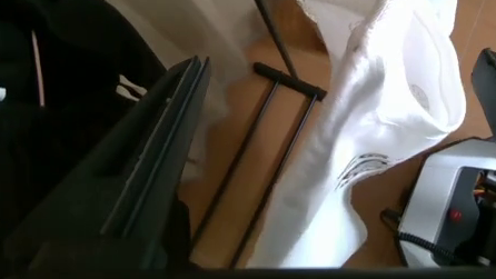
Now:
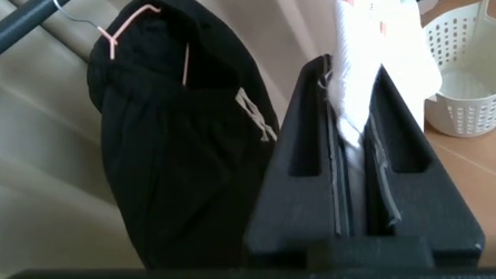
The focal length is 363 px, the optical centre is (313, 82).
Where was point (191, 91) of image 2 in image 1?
[54, 110]
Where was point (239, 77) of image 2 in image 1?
[114, 63]
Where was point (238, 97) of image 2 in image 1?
[118, 89]
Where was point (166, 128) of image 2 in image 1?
[31, 165]
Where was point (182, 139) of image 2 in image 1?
[58, 168]
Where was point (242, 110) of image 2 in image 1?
[127, 100]
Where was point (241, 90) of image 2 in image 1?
[120, 78]
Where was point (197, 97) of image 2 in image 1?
[64, 113]
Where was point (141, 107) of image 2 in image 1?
out of view
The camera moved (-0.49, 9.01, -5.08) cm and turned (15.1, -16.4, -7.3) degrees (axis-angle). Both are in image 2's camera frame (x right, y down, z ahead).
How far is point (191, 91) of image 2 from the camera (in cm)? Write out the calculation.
Same point in image 1: (54, 110)
Lens distortion: small
With the camera's turn undone = (54, 110) rotated by (-15.1, 16.4, 7.3) degrees = (173, 175)
Parallax in y = 175 - 91 = 84 px
Pixels from centre = 175 - 82 = 93 px
Depth = (focal length * move down - pixels from centre * move ahead) / parallax = (363 * 9.01 - 93 * (-5.08)) / 84 = (3270.63 - (-472.44)) / 84 = 3743.07 / 84 = 44.6 cm
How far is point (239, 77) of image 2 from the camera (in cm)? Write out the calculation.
Same point in image 1: (114, 63)
Lens distortion: small
With the camera's turn undone = (114, 63) rotated by (-15.1, 16.4, 7.3) degrees = (230, 140)
Parallax in y = 140 - 77 = 63 px
Pixels from centre = 140 - 82 = 58 px
Depth = (focal length * move down - pixels from centre * move ahead) / parallax = (363 * 9.01 - 58 * (-5.08)) / 63 = (3270.63 - (-294.64)) / 63 = 3565.27 / 63 = 56.6 cm
